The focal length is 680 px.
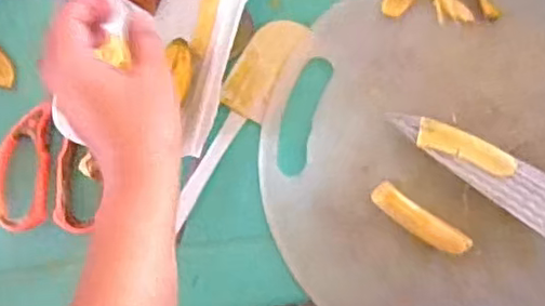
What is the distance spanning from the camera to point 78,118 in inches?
16.32

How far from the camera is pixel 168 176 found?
407 mm

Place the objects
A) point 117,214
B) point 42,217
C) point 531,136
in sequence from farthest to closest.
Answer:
point 42,217 > point 531,136 > point 117,214

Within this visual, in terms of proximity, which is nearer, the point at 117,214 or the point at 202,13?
the point at 117,214

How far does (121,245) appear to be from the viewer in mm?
394

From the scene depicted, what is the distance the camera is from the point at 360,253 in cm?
52.1

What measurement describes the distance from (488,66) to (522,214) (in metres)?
0.12

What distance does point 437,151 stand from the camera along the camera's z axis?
0.48 metres

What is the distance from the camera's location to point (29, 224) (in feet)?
1.80

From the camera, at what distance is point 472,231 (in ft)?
1.65

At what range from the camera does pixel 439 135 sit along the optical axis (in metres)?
0.49

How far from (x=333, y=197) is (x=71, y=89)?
211 mm

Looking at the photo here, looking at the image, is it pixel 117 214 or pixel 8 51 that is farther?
pixel 8 51

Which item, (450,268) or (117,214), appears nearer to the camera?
(117,214)

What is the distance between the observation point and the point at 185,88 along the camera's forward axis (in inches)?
20.70

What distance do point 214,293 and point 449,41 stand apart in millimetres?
266

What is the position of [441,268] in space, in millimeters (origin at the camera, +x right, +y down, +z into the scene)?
(127, 87, 510)

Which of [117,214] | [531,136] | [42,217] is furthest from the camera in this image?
[42,217]

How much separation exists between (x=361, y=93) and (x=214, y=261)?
0.572ft

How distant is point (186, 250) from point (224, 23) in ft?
0.59

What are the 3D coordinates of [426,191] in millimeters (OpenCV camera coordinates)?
(115, 29, 507)

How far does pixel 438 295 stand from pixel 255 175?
166mm

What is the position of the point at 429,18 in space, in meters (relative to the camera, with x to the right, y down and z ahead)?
(0.119, -0.101, 0.513)
